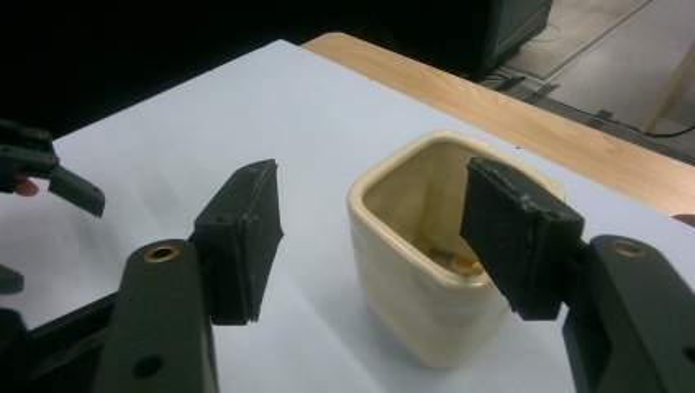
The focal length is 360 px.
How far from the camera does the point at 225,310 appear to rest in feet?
0.26

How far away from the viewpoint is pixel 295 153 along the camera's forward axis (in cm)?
36.7

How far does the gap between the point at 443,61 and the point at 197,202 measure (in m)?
1.53

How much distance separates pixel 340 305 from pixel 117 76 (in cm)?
77.4

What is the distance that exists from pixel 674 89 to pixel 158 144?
153.8cm

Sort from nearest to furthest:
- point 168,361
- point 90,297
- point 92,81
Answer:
point 168,361 < point 90,297 < point 92,81

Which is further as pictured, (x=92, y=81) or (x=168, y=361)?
(x=92, y=81)

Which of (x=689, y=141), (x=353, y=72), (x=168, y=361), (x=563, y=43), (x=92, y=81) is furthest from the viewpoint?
(x=563, y=43)

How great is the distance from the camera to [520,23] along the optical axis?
1678 mm

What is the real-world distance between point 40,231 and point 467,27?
155.9 cm

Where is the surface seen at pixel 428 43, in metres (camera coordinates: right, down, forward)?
(0.325, -0.609, 1.415)

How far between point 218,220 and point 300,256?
0.21m

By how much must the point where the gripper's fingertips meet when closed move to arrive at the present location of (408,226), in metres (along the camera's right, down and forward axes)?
(0.034, 0.014, 0.132)

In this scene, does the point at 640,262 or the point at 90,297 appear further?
the point at 90,297

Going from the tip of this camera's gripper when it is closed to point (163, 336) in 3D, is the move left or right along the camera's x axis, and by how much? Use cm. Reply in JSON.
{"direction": "left", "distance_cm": 3.6}

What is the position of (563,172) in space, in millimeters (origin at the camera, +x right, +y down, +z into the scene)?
(192, -21, 314)

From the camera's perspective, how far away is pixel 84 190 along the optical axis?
253mm

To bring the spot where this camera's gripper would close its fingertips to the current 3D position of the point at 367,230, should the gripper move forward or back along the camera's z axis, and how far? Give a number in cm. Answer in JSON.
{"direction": "forward", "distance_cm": 5.3}

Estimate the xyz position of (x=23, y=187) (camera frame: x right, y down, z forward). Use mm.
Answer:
(-232, -6, 254)

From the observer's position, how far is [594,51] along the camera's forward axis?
1729 millimetres

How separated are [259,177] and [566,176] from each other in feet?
1.01

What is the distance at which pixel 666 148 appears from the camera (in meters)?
1.25

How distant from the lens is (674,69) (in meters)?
1.56

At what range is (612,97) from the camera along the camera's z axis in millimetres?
1471

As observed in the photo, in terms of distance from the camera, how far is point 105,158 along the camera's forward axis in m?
0.39

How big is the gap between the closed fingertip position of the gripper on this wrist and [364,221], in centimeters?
5.2

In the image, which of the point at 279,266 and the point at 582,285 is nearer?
the point at 582,285
